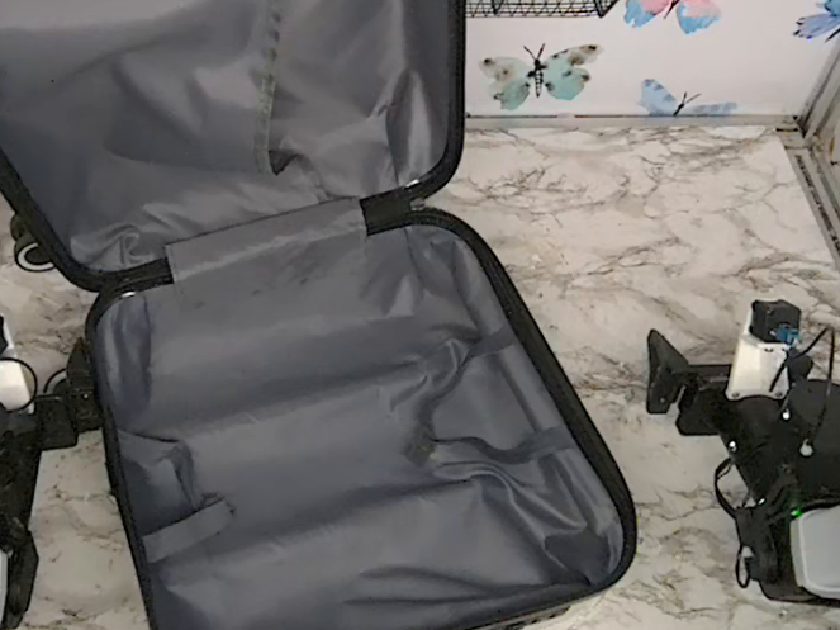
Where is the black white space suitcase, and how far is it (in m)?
(340, 421), 0.949 m
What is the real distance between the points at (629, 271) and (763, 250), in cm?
16.4
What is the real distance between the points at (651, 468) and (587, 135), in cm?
45.0
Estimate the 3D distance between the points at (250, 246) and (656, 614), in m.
0.503
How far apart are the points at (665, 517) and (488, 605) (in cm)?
24.7
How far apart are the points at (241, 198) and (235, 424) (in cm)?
22.8
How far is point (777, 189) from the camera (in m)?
1.171
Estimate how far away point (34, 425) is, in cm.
81.1
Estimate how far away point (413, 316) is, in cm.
104.1
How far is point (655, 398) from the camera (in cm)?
86.1
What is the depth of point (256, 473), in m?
0.923
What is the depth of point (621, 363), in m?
1.015
